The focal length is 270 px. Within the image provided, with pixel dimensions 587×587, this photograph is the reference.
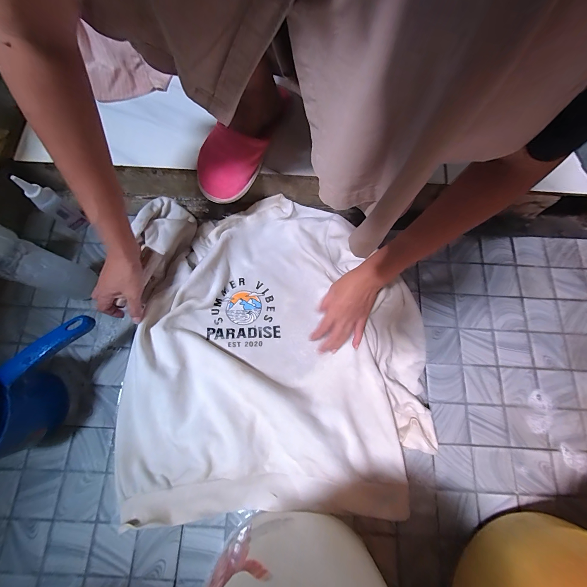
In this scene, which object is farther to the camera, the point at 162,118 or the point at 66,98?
the point at 162,118

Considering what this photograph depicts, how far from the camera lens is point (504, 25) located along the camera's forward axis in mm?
128

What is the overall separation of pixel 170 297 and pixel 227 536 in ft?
1.273

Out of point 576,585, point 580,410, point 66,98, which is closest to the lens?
point 66,98

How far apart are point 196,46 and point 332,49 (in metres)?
0.140

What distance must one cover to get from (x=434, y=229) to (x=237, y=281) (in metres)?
0.339

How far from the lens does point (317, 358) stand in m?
0.480

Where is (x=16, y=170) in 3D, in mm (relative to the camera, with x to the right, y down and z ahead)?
(-511, -226, 495)

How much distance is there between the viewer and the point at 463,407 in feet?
1.543

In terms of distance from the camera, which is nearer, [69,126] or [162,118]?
[69,126]

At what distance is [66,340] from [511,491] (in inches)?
28.31

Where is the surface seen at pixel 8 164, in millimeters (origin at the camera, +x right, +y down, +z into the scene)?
(-520, -236, 490)

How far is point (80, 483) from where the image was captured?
43.2 cm

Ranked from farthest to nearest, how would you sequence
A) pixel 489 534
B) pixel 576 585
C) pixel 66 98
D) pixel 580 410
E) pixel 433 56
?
pixel 580 410 > pixel 489 534 > pixel 576 585 > pixel 66 98 > pixel 433 56

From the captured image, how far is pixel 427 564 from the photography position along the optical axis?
402mm

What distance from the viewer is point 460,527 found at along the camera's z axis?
41.8cm

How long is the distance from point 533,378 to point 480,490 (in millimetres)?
216

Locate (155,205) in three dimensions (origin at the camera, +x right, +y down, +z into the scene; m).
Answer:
(-0.254, -0.163, 0.496)

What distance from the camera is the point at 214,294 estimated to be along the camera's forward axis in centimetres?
49.1

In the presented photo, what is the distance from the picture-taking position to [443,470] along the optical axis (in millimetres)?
439

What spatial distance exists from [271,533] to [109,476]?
28.4 centimetres

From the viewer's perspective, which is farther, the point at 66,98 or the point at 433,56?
the point at 66,98

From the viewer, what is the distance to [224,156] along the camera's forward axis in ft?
1.476
